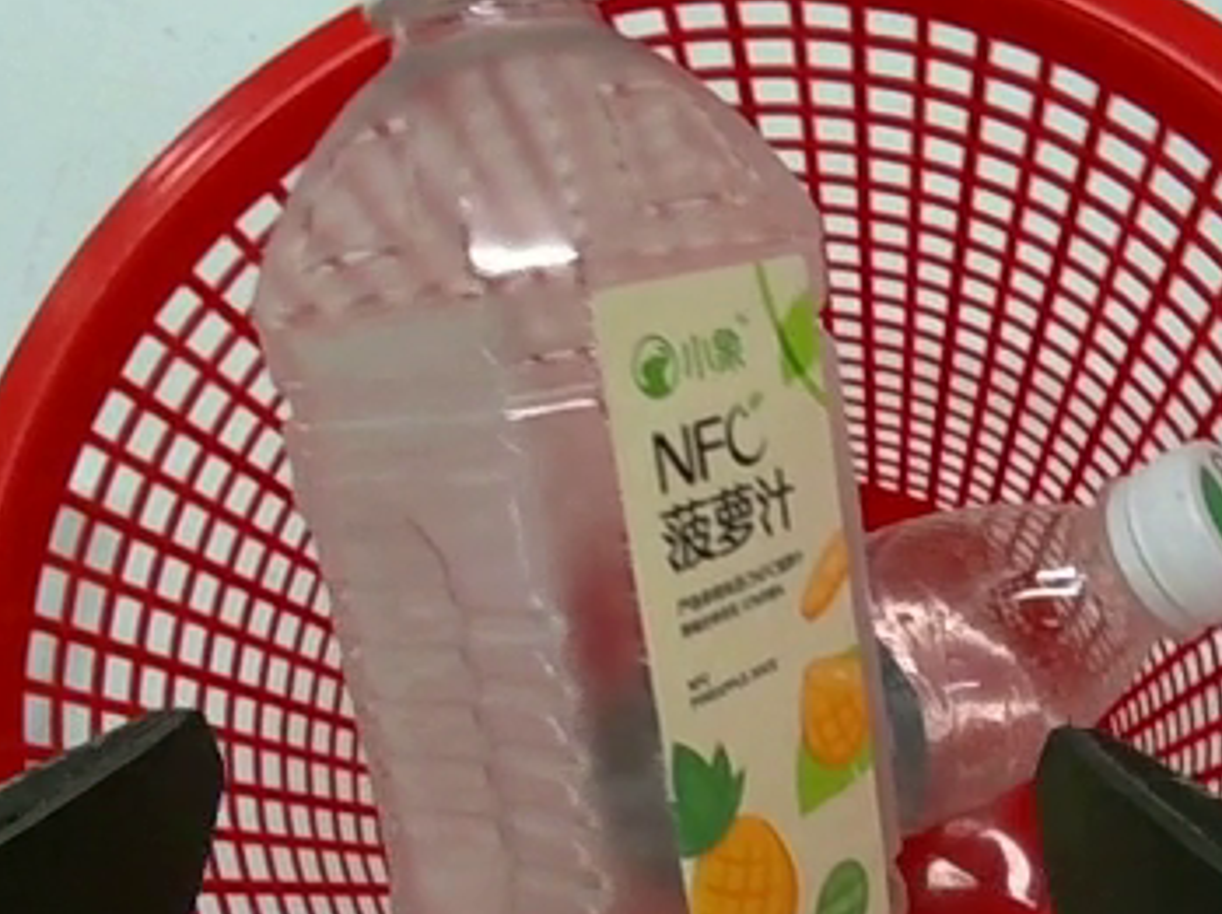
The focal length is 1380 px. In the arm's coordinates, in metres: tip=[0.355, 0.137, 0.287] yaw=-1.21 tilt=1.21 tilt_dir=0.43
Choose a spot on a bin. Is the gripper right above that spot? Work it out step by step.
Bin: pixel (1206, 169)
Where the gripper would land: (728, 853)
Offset right in the picture ~ 0.087 m
Offset up in the picture ~ 0.122 m
Picture right, in the arm's axes = (cos(yaw), sin(yaw)) = (cos(-1.21), sin(-1.21)) = (0.353, -0.936)
Picture up, in the arm's axes = (-sin(yaw), cos(yaw)) = (0.936, 0.353)
Move = offset right * picture right + offset up * picture up = 0.087 * (0.353, -0.936) + 0.122 * (0.936, 0.353) = (0.145, -0.038) m
New position = tip + move = (0.355, 0.137) + (0.145, -0.038) = (0.500, 0.099) m
Distance to move = sqrt(0.145**2 + (-0.038)**2) = 0.150 m
Lined up (within 0.02 m)? 0.150 >= 0.02, so no
